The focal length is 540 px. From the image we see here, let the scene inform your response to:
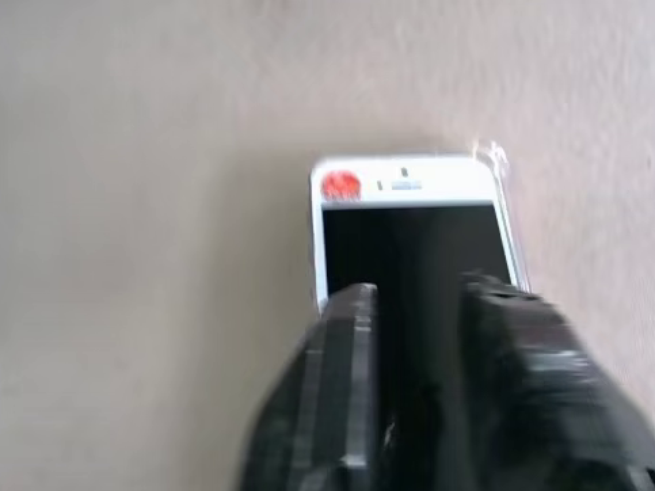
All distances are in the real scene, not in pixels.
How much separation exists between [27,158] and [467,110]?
0.14 m

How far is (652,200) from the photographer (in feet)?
0.52

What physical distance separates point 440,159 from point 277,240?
5.5cm

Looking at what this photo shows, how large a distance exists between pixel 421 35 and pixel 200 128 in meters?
0.08

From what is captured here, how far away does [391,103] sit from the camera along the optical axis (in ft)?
0.58

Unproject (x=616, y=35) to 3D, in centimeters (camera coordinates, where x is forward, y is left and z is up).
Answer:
(17.9, -10.0, 7.3)

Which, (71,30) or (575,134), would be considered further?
(71,30)

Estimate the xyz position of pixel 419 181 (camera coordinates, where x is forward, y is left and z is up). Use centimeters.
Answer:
(15.9, -2.8, 1.9)

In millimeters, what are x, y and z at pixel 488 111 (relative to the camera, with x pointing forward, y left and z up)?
(173, -53, 44)

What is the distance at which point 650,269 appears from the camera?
15.0 cm

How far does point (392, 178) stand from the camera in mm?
159

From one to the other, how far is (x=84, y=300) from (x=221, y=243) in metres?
0.04

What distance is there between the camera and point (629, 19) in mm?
181

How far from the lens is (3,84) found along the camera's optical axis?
0.20 metres

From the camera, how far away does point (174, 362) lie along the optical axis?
0.15 meters

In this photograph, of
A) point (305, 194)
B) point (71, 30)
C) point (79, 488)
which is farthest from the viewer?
point (71, 30)

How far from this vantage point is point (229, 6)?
19.6 cm

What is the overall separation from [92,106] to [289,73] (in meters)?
0.07

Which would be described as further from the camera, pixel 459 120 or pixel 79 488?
pixel 459 120

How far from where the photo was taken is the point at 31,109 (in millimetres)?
189

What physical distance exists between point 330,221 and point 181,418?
0.07 m

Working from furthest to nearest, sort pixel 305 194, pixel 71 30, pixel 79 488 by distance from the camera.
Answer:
pixel 71 30 > pixel 305 194 > pixel 79 488
